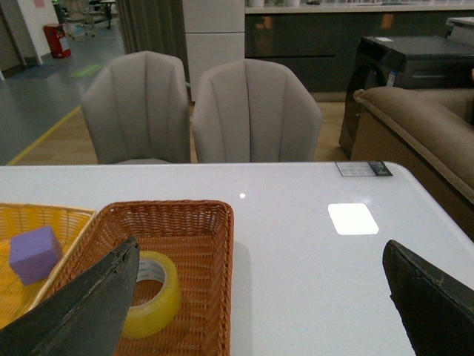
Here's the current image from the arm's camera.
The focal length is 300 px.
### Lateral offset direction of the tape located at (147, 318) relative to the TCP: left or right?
left

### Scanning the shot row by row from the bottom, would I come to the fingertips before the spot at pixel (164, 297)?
no

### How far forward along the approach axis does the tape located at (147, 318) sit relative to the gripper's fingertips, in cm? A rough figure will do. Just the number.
16

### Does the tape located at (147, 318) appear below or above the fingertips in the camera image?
below

